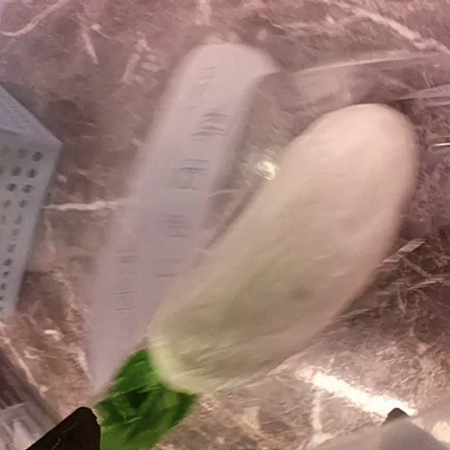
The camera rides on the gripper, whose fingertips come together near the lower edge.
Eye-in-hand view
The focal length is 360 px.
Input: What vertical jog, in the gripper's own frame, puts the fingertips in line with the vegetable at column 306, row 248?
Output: up by 3.9 centimeters
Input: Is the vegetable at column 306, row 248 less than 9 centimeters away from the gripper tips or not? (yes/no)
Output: yes
